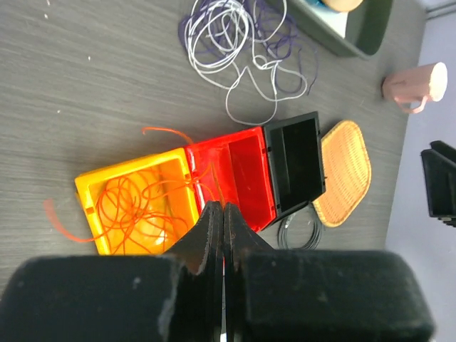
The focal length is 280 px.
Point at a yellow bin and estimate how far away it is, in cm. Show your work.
Location: (89, 188)
Edges: (88, 222), (193, 194)
Size in the image = √((193 − 88)² + (222 − 194)²) = 109 px
Actual size ≈ 11.7 cm
Depth = focal length × actual size ÷ size in the image = 280 × 11.7 ÷ 109 = 30.1 cm
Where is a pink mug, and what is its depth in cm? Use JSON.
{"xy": [422, 85], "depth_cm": 60.1}
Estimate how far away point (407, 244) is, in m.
0.784
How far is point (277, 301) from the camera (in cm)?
3.1
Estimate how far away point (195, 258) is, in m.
0.075
